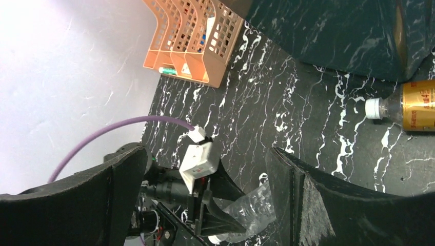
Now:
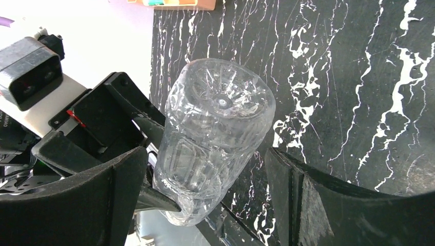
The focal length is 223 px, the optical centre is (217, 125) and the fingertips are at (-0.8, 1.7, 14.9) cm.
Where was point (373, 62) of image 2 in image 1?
[326, 141]
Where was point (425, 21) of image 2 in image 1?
[350, 123]
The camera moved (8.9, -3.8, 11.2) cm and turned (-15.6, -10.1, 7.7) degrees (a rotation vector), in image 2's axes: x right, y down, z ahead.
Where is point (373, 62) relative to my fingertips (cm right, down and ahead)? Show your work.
Match in image 1: (326, 141)
Lens distortion: small
Corrected for the turn = (326, 141) rotated by (15.6, 10.1, -7.7) degrees = (381, 58)
Disparity in x = 381 - 373 = 8 px, too small to triangulate
Depth by eye ~ 23.5 cm
Right of the camera ~ 16.6 cm
Down from the camera ~ -6.7 cm
Offset = (right, down, depth) - fingertips = (16.6, -6.7, 23.5) - (-0.8, 1.7, 14.9) = (17.4, -8.4, 8.6) cm
If I closed now, would that point be between the fingertips? no
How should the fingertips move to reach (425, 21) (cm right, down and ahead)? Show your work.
Match in image 1: (350, 123)
Lens distortion: small
Corrected for the turn = (350, 123) rotated by (15.6, 10.1, -7.7) degrees = (414, 31)
Disparity in x = 414 - 425 = -11 px
Pixels from centre = 414 - 217 = 197 px
Depth = (focal length * move right - pixels from centre * move ahead) / disparity = (223 * 8.9 - 197 * 11.2) / (-11) = (1984.7 - 2206.4) / (-11) = -221.7 / (-11) = 20.2 cm
Right of the camera ~ 19.0 cm
Down from the camera ~ -9.6 cm
Offset = (right, down, depth) - fingertips = (19.0, -9.6, 20.2) - (-0.8, 1.7, 14.9) = (19.8, -11.3, 5.3) cm
If I closed now, would that point be between the fingertips? no
